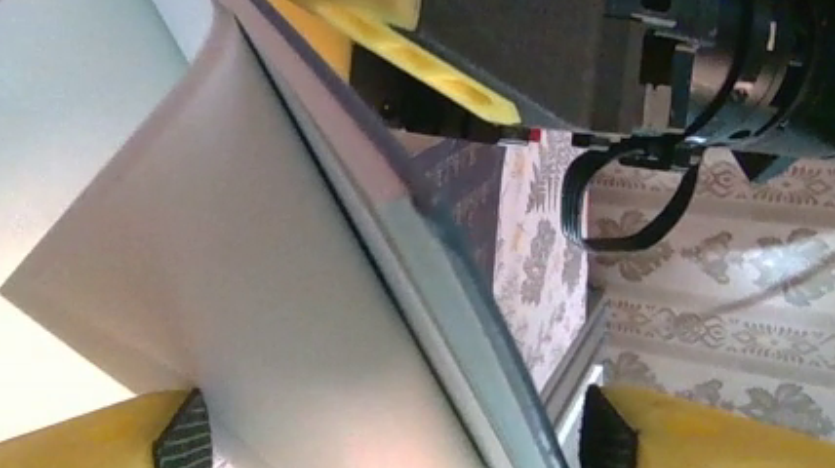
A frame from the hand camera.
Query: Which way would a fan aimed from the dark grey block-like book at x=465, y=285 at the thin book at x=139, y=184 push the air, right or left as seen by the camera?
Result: Left.
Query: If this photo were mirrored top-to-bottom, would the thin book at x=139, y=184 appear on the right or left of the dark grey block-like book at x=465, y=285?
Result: Left.
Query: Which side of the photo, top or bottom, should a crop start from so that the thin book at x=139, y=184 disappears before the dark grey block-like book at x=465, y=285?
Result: Top.
